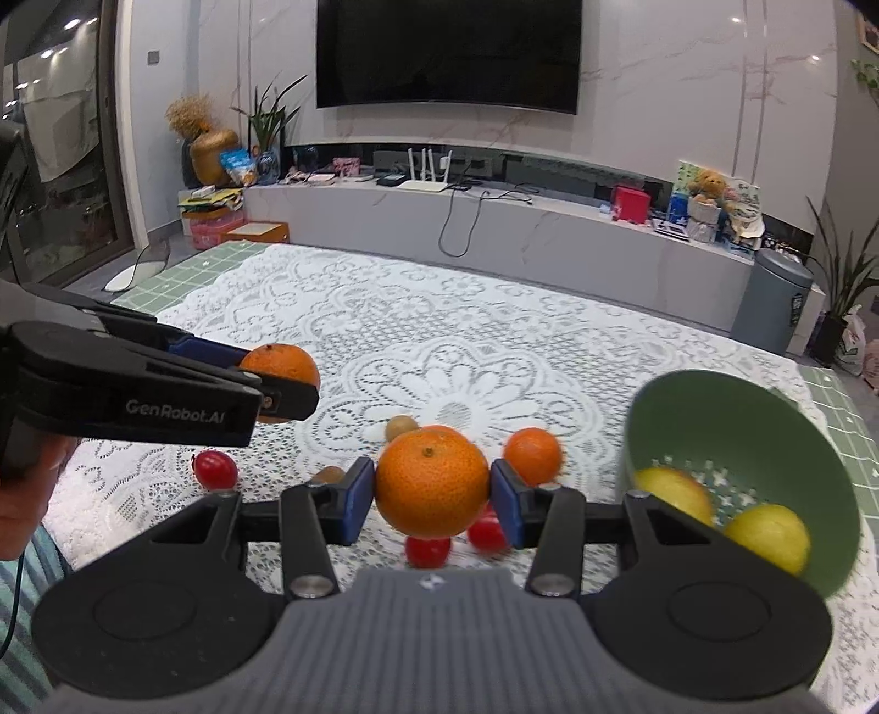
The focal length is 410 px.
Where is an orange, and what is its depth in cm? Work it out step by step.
Pixel: (432, 477)
Opposite edges: (431, 428), (431, 538)
Size in the image = 538 - 428 = 110 px
Physical size: about 4.0 cm
Distance = focal length * physical size / size in the image = 410 * 4.0 / 110 = 14.9 cm
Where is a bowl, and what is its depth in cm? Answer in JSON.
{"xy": [746, 442], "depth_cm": 25.6}
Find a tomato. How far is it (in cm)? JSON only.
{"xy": [215, 469], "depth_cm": 25.2}
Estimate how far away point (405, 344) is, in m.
0.432
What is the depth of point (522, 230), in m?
1.511
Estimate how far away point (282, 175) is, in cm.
200.3
